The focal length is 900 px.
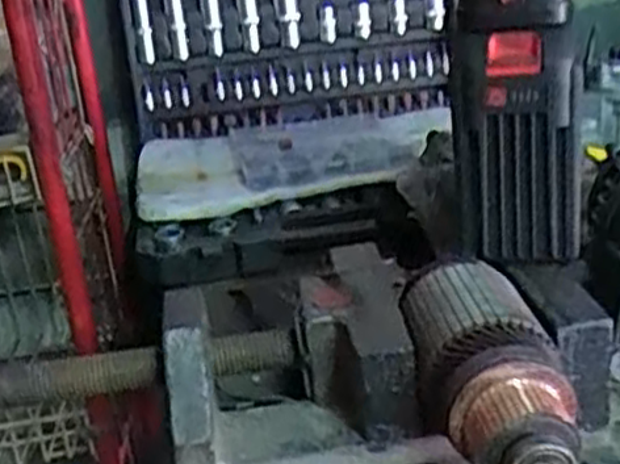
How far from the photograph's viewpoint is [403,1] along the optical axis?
3.208 feet

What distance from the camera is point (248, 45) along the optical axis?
992 mm

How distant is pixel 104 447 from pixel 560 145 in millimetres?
541

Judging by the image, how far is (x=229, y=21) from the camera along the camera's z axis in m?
0.98

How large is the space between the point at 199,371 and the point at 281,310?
0.21 metres

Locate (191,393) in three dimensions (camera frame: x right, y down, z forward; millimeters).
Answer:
(-65, 89, 495)

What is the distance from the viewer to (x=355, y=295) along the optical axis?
0.54 metres

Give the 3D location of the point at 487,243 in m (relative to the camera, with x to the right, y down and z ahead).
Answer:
(0.110, 0.007, 0.562)

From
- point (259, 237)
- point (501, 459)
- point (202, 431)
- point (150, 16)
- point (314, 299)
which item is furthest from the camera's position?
point (150, 16)

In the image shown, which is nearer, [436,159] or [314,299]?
[314,299]

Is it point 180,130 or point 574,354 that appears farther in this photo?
point 180,130

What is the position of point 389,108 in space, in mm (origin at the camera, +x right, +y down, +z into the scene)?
(90, -140, 1018)

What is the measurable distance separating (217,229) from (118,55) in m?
0.32

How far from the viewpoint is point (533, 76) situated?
507 mm

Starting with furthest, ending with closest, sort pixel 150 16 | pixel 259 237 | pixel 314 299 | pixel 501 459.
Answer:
pixel 150 16 → pixel 259 237 → pixel 314 299 → pixel 501 459

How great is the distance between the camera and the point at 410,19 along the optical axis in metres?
0.99

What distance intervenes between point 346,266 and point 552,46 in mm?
182

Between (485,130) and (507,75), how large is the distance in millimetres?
36

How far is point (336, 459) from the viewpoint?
0.50 m

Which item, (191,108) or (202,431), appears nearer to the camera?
(202,431)

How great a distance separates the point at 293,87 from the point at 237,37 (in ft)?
0.27

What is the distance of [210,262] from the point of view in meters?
0.76

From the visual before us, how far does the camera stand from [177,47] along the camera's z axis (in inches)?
38.86
